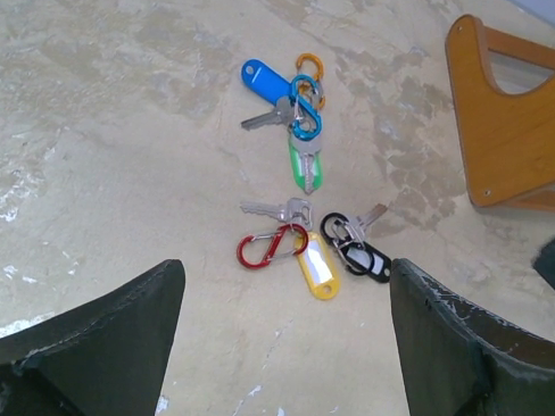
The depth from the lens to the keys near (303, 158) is 33.1 cm.
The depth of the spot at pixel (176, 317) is 14.1 cm.
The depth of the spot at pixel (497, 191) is 35.1 cm.
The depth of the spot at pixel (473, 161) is 37.9 cm.
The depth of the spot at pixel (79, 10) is 30.7 cm.
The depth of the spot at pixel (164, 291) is 13.0 cm.
